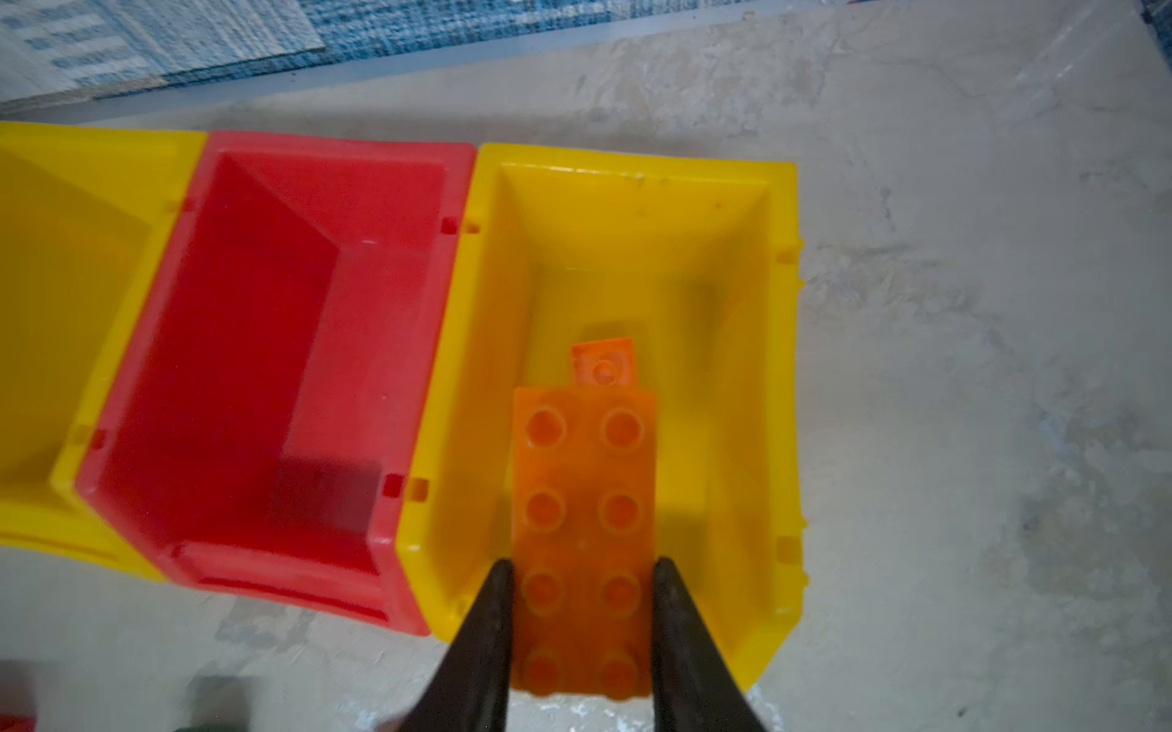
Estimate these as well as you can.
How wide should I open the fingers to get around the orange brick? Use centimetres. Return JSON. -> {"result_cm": 3.0}
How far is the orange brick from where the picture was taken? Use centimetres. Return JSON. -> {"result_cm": 8.7}
